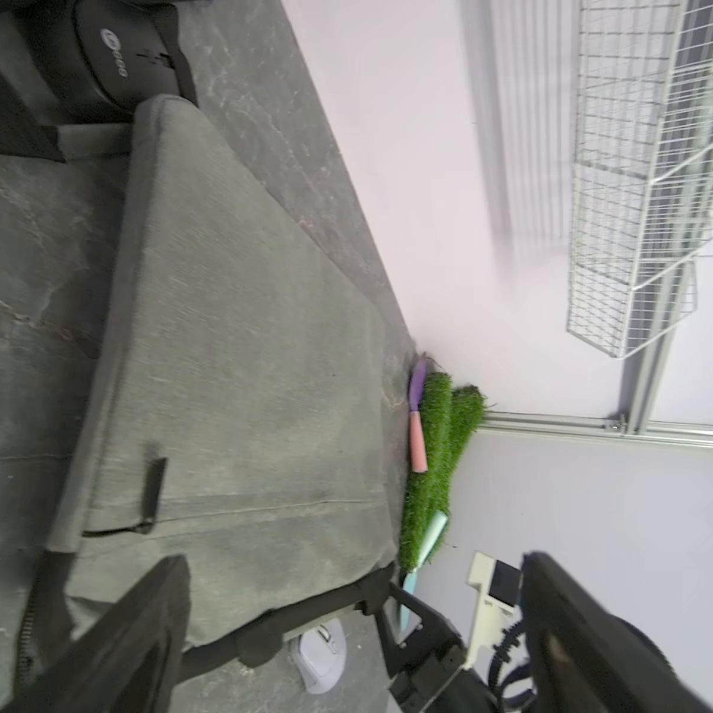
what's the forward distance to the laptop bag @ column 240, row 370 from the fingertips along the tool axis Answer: 15 cm.
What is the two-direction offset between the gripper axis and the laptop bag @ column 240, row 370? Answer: 7 cm to the left and 3 cm down.
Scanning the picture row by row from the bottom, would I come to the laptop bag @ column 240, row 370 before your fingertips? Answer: No.
